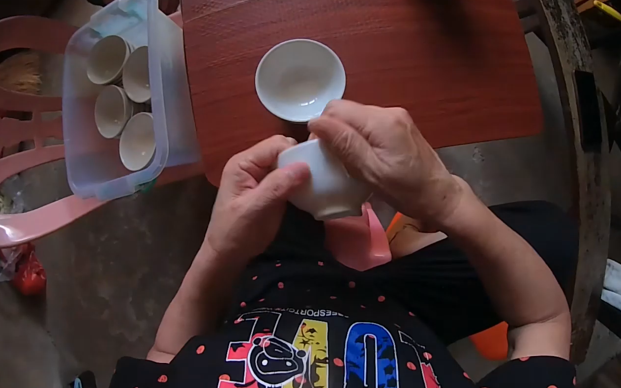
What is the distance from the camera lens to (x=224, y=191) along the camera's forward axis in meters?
0.240

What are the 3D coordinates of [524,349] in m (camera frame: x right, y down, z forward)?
(0.208, 0.147, 0.209)

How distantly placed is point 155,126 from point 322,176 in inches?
11.01

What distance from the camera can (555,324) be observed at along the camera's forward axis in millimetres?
214

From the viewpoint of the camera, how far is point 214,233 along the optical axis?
0.245m

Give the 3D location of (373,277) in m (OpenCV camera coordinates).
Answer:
(0.088, 0.115, 0.401)

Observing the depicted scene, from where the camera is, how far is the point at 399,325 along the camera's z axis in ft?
0.930

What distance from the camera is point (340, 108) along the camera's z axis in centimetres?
21.1

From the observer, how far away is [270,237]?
27.7cm

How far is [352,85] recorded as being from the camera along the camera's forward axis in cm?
42.2

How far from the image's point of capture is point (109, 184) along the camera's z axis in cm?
38.3

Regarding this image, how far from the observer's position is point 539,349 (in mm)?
194

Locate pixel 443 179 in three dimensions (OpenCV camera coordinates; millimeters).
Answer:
(99, -12, 210)

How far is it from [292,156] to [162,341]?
0.885 ft
